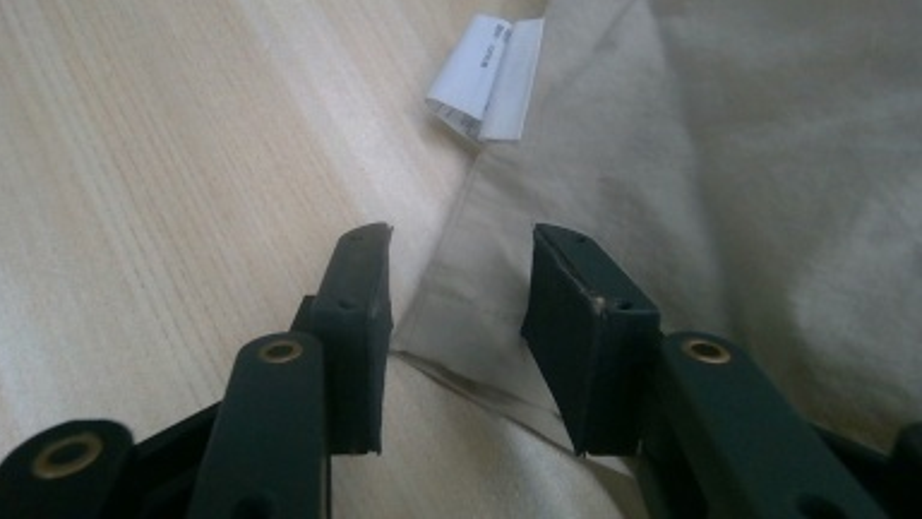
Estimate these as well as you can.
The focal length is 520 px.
How wide is the white care label from the gripper's point of view, in cm? 2.2cm
How far apart are the cloth seen at x=719, y=150 and the white care label seen at x=479, y=94 in real space, point to point, in cm? 5.3cm
which one closer to camera, the cloth or the white care label? The cloth
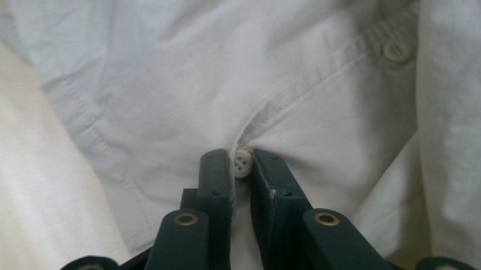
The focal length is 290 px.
How wide is the white button seen at x=397, y=49 from the gripper's point of view, in cm? 1.2cm
